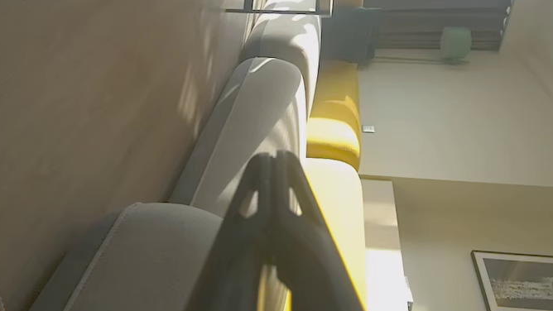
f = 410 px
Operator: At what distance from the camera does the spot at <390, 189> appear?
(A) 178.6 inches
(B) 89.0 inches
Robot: (B) 89.0 inches
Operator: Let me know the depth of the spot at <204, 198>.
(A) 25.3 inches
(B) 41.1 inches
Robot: (B) 41.1 inches
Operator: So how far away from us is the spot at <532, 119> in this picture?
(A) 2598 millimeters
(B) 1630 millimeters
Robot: (A) 2598 millimeters
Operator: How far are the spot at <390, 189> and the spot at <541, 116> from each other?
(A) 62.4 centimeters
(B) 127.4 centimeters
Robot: (B) 127.4 centimeters
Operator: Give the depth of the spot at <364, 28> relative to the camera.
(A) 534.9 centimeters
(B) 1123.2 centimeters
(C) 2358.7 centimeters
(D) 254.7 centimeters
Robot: (D) 254.7 centimeters
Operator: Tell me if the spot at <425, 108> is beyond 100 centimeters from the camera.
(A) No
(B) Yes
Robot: (B) Yes
